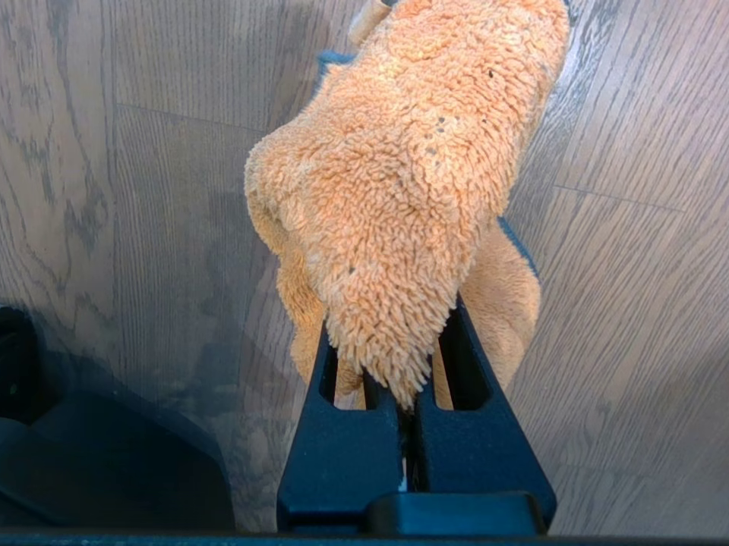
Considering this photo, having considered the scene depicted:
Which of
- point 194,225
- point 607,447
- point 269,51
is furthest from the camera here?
point 607,447

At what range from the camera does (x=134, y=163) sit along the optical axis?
424 mm

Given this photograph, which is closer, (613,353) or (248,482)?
(613,353)

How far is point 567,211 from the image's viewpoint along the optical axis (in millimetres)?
458

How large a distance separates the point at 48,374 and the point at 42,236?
166 mm

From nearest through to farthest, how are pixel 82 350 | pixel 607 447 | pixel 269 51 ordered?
pixel 269 51, pixel 82 350, pixel 607 447

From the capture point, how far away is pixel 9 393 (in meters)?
0.454

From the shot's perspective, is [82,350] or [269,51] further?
[82,350]

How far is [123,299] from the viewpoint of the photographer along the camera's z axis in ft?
1.578

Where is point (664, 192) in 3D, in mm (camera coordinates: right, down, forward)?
(273, -74, 450)

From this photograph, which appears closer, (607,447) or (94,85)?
(94,85)

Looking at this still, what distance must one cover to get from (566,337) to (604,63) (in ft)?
0.873

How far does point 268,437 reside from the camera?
0.555 m

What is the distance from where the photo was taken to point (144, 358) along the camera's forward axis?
511 mm

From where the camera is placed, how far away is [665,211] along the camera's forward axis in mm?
456

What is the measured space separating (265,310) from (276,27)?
0.852 feet

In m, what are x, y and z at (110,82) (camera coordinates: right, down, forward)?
(-0.214, -0.160, 0.395)

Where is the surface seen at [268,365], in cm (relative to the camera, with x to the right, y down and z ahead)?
(-10.5, 9.9, 51.8)

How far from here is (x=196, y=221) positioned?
17.68 inches

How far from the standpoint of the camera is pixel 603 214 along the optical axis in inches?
18.13

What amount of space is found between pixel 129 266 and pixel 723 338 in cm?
59.9

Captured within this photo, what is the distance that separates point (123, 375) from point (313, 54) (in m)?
0.388

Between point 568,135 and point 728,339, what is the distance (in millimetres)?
277
